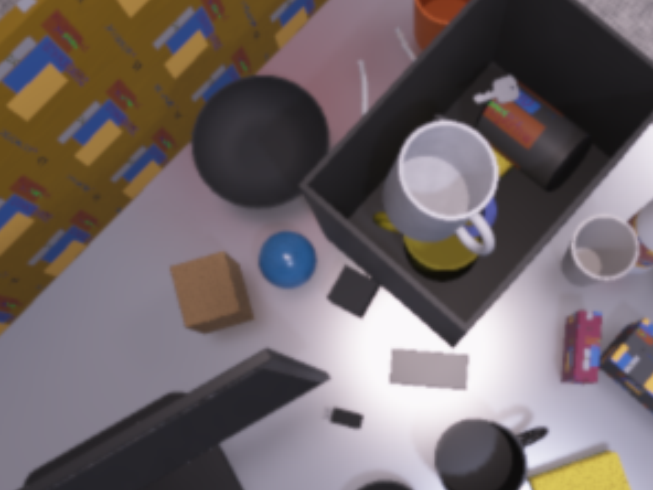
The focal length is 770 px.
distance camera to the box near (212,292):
0.838 m
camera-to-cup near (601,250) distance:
0.857 m
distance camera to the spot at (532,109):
0.810 m
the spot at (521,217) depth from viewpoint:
0.893 m
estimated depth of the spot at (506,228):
0.893 m
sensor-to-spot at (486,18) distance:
0.787 m
